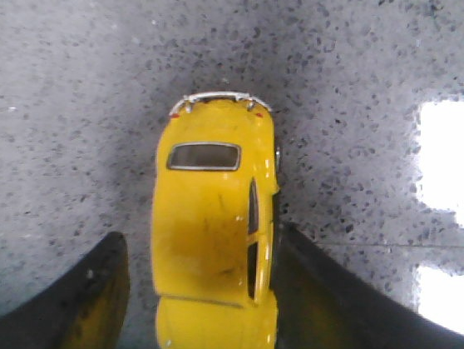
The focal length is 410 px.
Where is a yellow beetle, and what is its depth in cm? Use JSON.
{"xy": [214, 246], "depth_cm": 12.1}
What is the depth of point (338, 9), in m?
0.148
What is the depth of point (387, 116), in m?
0.146
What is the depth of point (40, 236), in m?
0.197
